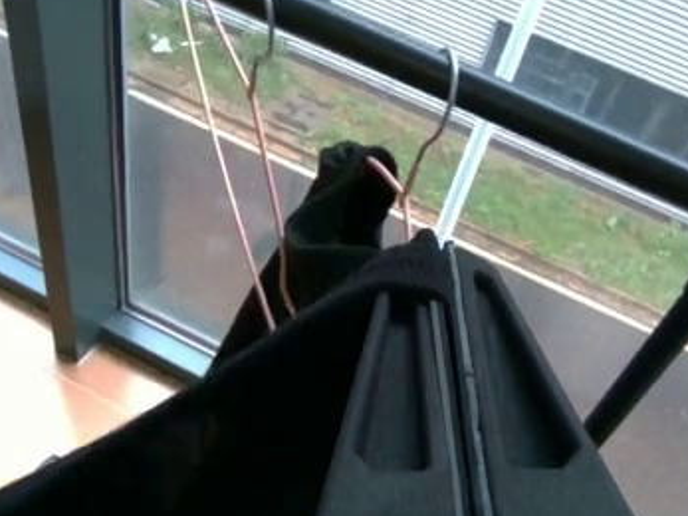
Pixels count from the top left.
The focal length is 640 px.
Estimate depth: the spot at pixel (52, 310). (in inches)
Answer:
53.6 inches
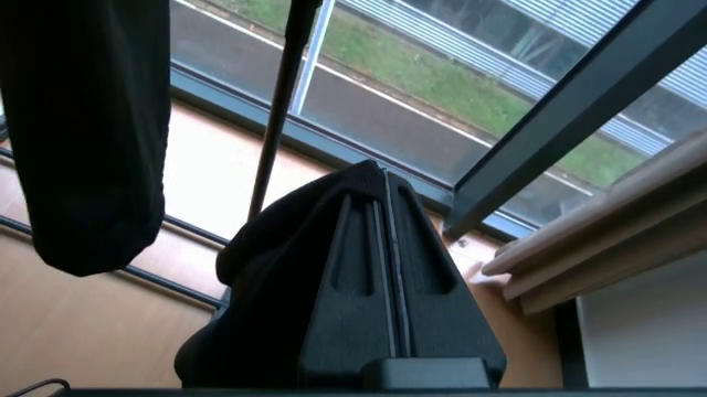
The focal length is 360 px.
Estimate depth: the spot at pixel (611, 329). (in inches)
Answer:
41.4 inches
